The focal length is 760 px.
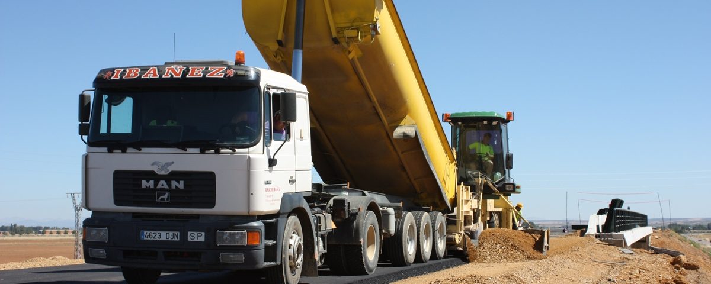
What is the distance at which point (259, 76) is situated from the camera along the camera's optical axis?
27.7 feet

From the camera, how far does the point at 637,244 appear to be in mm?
24500

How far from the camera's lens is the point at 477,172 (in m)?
19.2

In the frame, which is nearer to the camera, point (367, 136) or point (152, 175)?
point (152, 175)

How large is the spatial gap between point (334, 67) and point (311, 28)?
0.72 m

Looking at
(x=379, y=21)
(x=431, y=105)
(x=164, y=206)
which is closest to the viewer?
(x=164, y=206)

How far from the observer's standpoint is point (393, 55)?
39.3 feet

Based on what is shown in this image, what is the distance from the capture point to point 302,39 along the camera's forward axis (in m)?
11.2

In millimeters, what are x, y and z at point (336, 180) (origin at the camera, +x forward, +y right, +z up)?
(14195, -360, -726)

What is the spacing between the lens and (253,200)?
8102mm

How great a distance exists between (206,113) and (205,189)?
2.86ft

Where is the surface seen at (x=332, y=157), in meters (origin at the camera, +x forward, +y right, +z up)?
(13.78, -0.41, -0.29)

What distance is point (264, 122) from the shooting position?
836cm

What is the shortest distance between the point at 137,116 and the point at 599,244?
47.8 ft

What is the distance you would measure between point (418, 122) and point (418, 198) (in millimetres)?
2365

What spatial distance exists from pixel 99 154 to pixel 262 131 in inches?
72.7

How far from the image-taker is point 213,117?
8375 millimetres

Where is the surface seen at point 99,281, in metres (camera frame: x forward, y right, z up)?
(10.19, -3.44, -1.87)

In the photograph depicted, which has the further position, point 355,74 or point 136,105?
point 355,74

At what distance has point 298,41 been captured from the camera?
11.1m

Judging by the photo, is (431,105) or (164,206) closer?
(164,206)

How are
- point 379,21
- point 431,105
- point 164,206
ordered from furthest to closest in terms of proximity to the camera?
point 431,105 → point 379,21 → point 164,206

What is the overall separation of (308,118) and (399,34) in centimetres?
296
